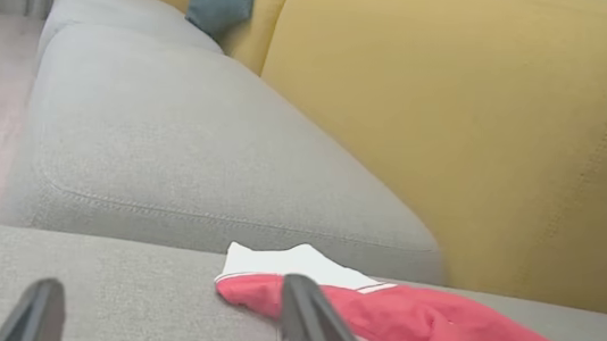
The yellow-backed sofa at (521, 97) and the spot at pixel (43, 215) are 0.61 metres apart.
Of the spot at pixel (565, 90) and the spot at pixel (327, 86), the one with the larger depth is the spot at pixel (327, 86).
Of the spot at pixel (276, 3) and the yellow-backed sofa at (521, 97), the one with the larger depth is the spot at pixel (276, 3).
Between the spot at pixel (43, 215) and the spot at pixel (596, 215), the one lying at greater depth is the spot at pixel (596, 215).
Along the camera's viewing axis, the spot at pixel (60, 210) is 0.55 metres out.
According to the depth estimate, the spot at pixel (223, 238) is 0.62 metres from the camera.
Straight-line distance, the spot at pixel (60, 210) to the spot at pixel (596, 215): 0.61 metres.
